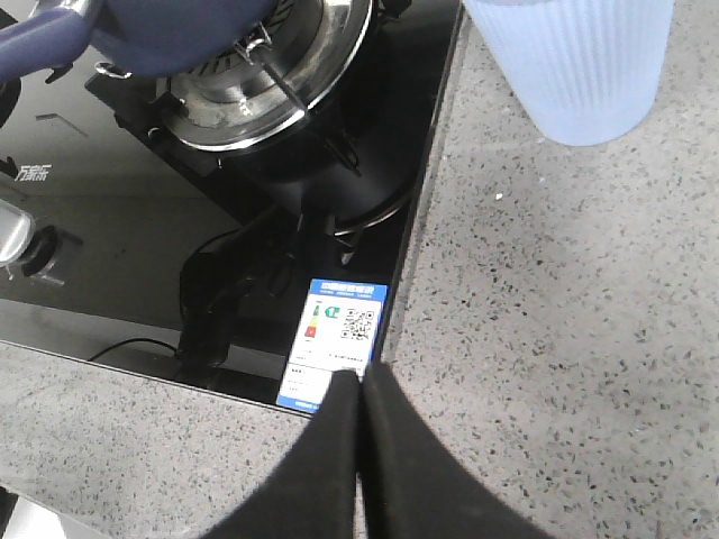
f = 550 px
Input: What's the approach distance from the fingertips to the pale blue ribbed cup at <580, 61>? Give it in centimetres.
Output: 11.3 centimetres
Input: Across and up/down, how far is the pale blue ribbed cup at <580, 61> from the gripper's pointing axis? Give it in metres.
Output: 0.079 metres to the right, 0.067 metres up
